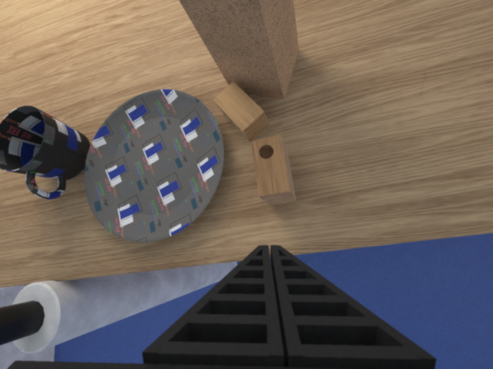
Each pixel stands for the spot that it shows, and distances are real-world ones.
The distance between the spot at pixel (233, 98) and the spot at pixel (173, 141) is 111 mm.
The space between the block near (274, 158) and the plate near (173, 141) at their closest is 48 mm.
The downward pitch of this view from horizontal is 71°.
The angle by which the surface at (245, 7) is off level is 90°.
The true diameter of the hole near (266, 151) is 15 mm.
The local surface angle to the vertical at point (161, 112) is 71°.
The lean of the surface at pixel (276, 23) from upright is 0°.
